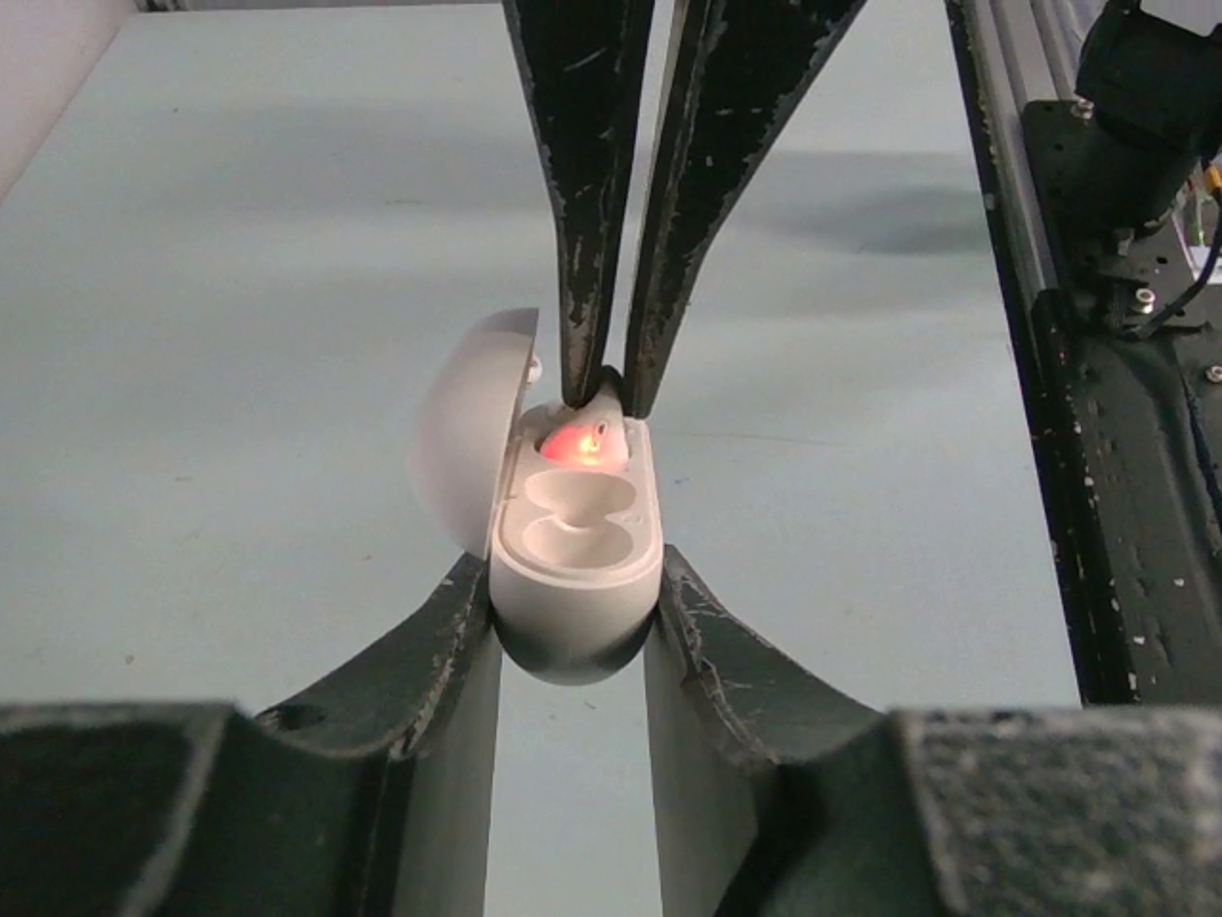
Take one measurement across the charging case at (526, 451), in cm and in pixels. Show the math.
True span ≈ 5.5 cm
Opposite edges: (462, 340), (639, 648)
Apparent span = √((639 − 462)² + (648 − 340)²) = 355 px
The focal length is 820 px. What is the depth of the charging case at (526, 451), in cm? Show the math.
Distance = focal length × true span / apparent span = 820 × 5.5 / 355 = 12.7 cm
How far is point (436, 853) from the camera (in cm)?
7.0
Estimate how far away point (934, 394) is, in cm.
45.6
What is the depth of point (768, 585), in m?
0.41
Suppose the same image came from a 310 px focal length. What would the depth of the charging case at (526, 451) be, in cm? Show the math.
Distance = focal length × true span / apparent span = 310 × 5.5 / 355 = 4.8 cm
